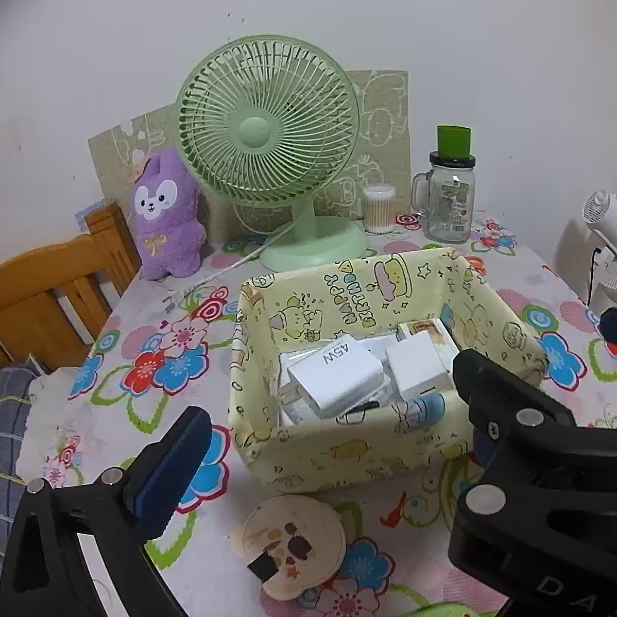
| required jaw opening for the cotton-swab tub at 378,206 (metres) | 0.054 |
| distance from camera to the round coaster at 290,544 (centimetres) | 17.6 |
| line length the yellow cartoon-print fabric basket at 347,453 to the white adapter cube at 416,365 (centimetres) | 9.7 |
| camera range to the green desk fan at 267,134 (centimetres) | 28.1 |
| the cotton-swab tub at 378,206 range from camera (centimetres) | 49.7 |
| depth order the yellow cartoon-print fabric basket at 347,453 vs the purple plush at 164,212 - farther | purple plush |
